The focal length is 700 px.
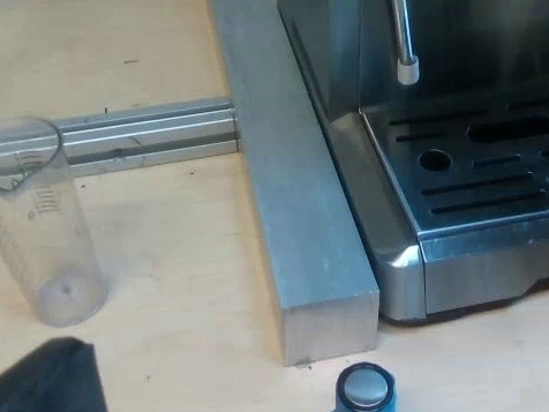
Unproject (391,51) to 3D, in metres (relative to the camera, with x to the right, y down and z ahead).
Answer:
(0.070, -0.092, 0.415)

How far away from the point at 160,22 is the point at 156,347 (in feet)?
1.156

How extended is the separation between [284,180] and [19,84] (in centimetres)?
28.4

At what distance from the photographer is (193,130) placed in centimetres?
48.7

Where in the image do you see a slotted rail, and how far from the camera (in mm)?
[135, 137], 482 mm

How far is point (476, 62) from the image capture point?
43.7 centimetres

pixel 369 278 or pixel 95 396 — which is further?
pixel 369 278

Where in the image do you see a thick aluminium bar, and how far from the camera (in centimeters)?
(285, 189), 39.7 centimeters

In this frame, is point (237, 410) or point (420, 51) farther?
point (420, 51)

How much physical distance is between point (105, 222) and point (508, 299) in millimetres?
255

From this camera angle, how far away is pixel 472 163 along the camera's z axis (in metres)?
0.398

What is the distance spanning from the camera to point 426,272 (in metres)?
0.355

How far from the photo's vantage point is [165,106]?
0.498 metres

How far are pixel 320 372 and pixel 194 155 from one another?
0.197 metres

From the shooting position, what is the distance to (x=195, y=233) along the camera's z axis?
1.470 ft

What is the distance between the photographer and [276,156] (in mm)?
418

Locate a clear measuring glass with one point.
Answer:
[31, 224]

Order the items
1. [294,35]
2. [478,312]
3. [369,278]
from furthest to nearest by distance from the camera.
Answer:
[294,35] > [478,312] > [369,278]

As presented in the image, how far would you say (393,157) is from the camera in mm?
403

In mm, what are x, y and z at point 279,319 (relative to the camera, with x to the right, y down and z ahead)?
(3, 57, 353)

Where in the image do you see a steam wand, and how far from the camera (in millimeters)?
(400, 10), 393 millimeters
